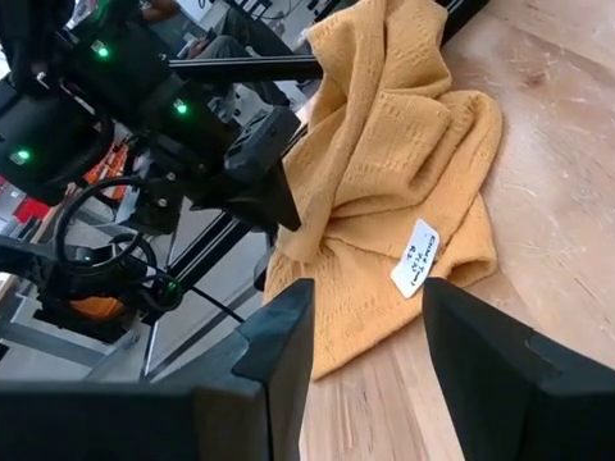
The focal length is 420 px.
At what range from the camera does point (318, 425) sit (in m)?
0.287

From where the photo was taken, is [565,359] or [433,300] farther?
[433,300]

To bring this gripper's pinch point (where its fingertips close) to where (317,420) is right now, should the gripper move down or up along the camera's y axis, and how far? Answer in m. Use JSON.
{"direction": "down", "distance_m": 0.115}

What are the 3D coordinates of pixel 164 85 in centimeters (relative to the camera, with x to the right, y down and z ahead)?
(-10.1, -10.3, 29.8)

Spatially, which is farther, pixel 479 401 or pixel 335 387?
pixel 335 387

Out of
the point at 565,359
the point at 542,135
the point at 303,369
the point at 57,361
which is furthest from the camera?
the point at 57,361

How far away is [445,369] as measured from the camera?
3.58 inches

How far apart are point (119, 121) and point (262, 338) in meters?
0.281

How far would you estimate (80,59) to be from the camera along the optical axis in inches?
10.88

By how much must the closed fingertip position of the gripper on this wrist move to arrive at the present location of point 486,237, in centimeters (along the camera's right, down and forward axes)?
(9.3, -1.3, 14.2)

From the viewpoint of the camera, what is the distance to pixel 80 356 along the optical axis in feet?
7.663

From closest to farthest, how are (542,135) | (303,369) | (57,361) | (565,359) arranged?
(565,359)
(303,369)
(542,135)
(57,361)

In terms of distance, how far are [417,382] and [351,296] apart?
0.083m

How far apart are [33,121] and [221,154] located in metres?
0.120

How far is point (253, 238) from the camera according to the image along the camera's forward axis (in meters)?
0.539

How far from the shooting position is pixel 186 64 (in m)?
0.418

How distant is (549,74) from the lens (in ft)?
0.966

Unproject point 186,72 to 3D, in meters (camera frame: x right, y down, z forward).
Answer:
(-0.120, -0.158, 0.418)

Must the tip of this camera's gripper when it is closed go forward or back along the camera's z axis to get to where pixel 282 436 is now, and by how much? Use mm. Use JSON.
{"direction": "back", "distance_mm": 43}

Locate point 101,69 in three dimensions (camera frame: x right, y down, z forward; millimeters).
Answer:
(-136, -106, 281)

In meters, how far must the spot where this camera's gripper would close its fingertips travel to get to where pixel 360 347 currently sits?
0.184

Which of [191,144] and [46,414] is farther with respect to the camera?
[191,144]

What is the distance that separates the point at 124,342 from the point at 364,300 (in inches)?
94.35

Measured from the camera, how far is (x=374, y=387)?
0.267m

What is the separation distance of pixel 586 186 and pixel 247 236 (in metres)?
0.403

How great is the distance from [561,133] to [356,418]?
227 millimetres

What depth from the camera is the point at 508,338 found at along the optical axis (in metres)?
0.069
